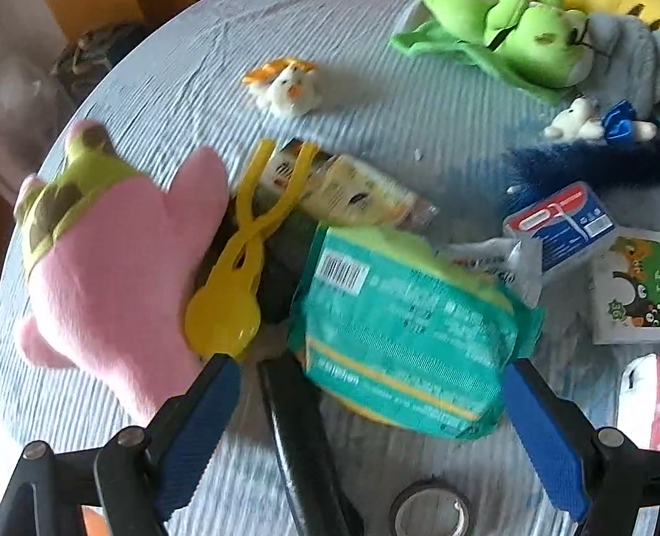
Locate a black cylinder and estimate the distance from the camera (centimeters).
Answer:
(308,468), 21.3 centimeters

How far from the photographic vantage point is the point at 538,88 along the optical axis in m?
0.31

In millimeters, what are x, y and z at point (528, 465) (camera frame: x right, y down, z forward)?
(134, 140, 208)

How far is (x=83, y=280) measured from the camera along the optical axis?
0.20m

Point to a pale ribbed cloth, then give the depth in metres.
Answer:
(344, 29), 0.439 metres

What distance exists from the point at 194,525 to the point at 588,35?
563 mm

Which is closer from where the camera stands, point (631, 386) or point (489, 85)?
point (631, 386)

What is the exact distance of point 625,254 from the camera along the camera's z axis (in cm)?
24.5

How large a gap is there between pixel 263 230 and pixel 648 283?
31.9 cm

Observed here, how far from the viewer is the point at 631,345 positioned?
0.742 feet

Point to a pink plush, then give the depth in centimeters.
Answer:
(124, 267), 22.0 centimeters

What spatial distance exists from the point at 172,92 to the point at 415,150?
13.11 inches

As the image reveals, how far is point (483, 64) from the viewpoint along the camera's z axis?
0.28 metres

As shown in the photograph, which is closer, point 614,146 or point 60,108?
point 614,146

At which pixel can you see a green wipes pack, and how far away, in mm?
(405, 328), 207 mm

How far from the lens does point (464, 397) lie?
0.636 feet

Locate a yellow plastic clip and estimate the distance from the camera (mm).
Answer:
[241, 267], 258 mm

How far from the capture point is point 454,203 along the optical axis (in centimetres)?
30.3

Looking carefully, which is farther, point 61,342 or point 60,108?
point 60,108

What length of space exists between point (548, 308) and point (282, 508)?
0.811ft

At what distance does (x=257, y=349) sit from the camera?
26.9cm

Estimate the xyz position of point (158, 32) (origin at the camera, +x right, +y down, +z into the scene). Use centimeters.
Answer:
(-32.4, -42.1, 53.4)
